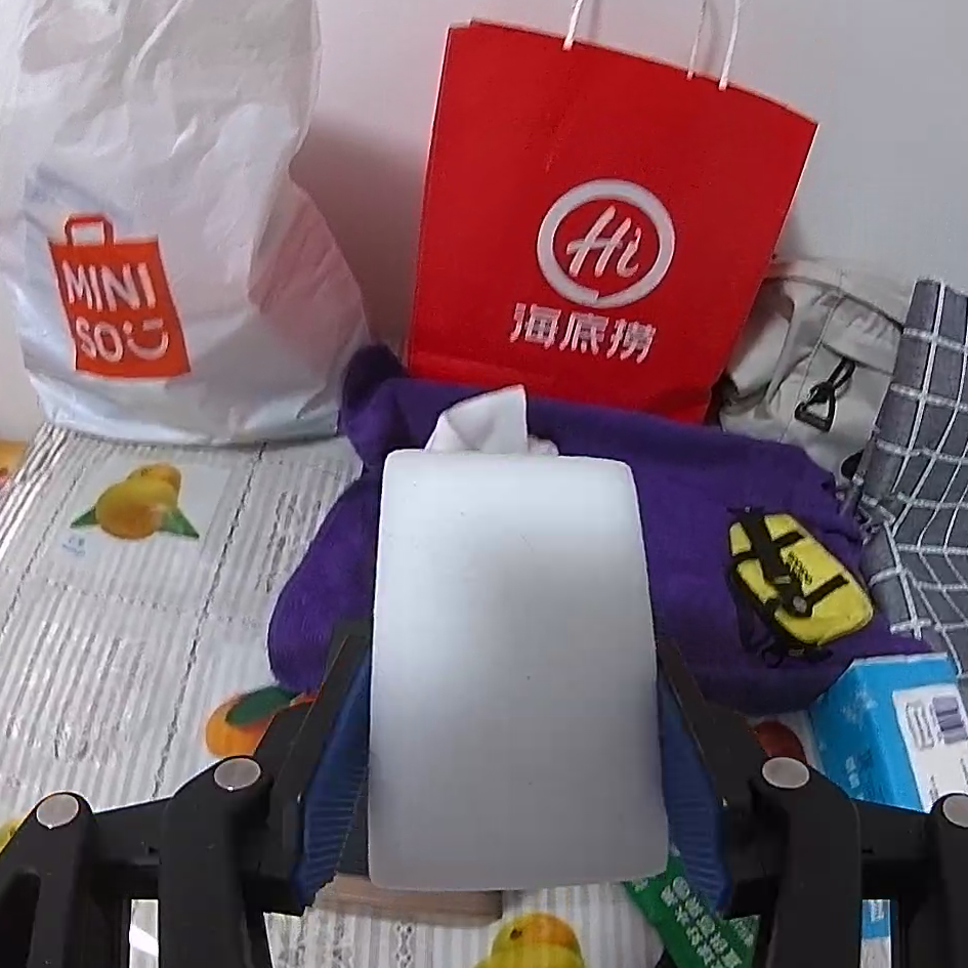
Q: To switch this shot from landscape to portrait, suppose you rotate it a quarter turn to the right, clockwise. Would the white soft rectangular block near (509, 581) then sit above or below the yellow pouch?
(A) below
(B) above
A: (B)
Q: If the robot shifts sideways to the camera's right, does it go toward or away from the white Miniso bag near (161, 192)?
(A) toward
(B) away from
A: (B)
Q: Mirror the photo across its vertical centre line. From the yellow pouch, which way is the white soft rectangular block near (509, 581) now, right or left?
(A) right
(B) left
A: (A)
